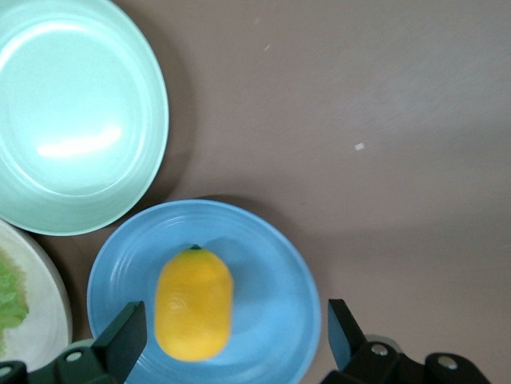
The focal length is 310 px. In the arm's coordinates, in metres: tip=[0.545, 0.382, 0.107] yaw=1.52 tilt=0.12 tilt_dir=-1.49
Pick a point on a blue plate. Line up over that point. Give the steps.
Blue plate: at (271, 264)
Spot straight below the gripper: (257, 249)
Error right in the image: about 0.013 m
Error up in the image: about -0.013 m
Image right, in the arm's axes = (cos(yaw), sin(yaw)) = (cos(1.52), sin(1.52)) = (0.051, 0.999)
Image up, in the arm's axes = (-sin(yaw), cos(yaw)) = (-0.999, 0.051)
Move = error right * image right + error up * image up = 0.013 * (0.051, 0.999) + (-0.013) * (-0.999, 0.051) = (0.014, 0.012) m
Target = tip + move = (0.545, 0.382) + (0.014, 0.012) = (0.559, 0.394) m
Length of the move = sqrt(0.014^2 + 0.012^2) = 0.018 m
Already lined up (within 0.02 m)? 0.018 < 0.02, so yes
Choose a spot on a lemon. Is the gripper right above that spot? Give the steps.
Lemon: at (194, 302)
Spot straight below the gripper: (257, 249)
Error right in the image: about -0.040 m
Error up in the image: about -0.024 m
Image right, in the arm's axes = (cos(yaw), sin(yaw)) = (cos(1.52), sin(1.52)) = (0.051, 0.999)
Image up, in the arm's axes = (-sin(yaw), cos(yaw)) = (-0.999, 0.051)
Move = error right * image right + error up * image up = -0.040 * (0.051, 0.999) + (-0.024) * (-0.999, 0.051) = (0.022, -0.041) m
Target = tip + move = (0.545, 0.382) + (0.022, -0.041) = (0.567, 0.341) m
Length of the move = sqrt(0.022^2 + (-0.041)^2) = 0.047 m
Lined up (within 0.02 m)? 0.047 >= 0.02, so no
